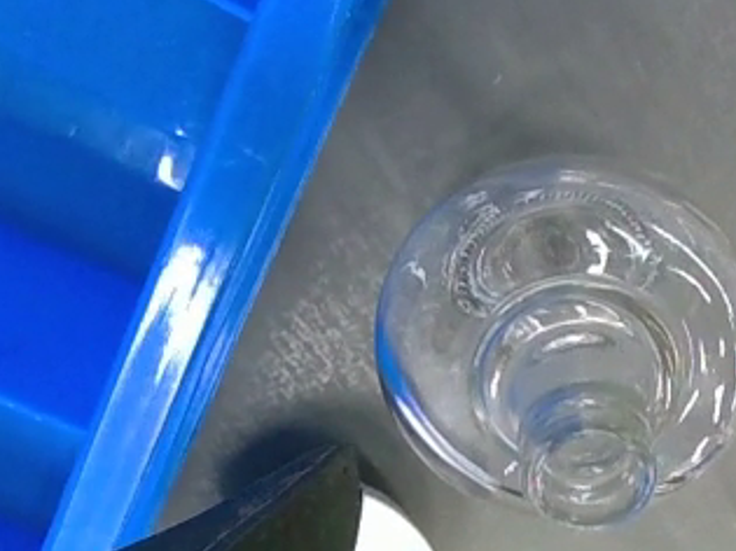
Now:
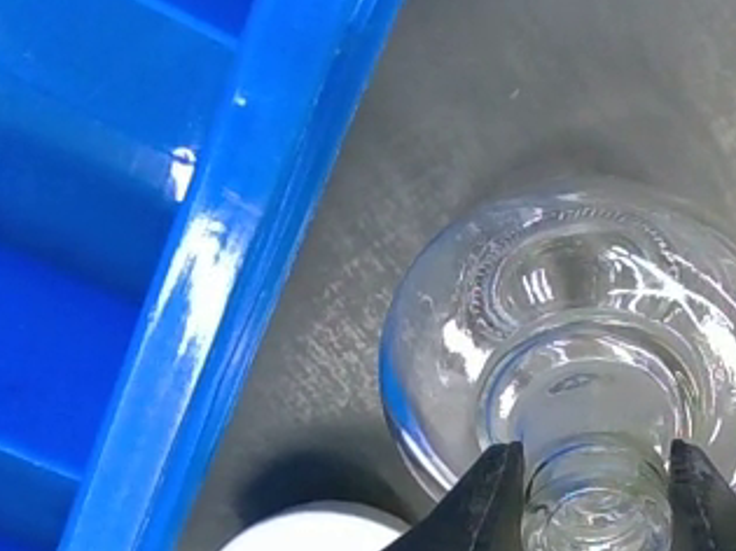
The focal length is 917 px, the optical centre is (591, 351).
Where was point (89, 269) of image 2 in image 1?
[81, 244]
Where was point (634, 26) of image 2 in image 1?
[610, 19]
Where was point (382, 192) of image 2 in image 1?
[368, 173]
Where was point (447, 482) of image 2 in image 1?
[433, 441]
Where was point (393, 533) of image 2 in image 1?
[375, 502]
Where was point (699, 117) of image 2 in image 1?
[670, 106]
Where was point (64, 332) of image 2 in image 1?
[59, 302]
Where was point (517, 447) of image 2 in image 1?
moved
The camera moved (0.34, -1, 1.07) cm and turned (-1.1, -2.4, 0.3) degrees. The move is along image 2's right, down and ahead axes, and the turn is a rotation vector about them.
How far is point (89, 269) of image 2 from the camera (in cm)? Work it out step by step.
Match in image 1: (81, 244)
Lens distortion: small
Corrected for the turn = (81, 244) rotated by (1.1, 2.4, -0.3) degrees = (128, 231)
Disparity in x = 128 - 89 = 39 px
Pixels from centre = 128 - 591 = -463 px
Depth = (focal length * move right - pixels from centre * move ahead) / disparity = (917 * 0.34 - (-463) * 1.07) / 39 = (311.78 - (-495.41)) / 39 = 807.19 / 39 = 20.7 cm
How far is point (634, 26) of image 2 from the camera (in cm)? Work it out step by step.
Match in image 1: (610, 19)
Lens distortion: small
Corrected for the turn = (610, 19) rotated by (1.1, 2.4, -0.3) degrees = (647, -2)
Disparity in y = -2 - 26 = -28 px
Pixels from centre = -2 - 351 = -353 px
Depth = (focal length * move down - pixels from centre * move ahead) / disparity = (917 * (-1) - (-353) * 1.07) / (-28) = (-917 - (-377.71)) / (-28) = -539.29 / (-28) = 19.3 cm
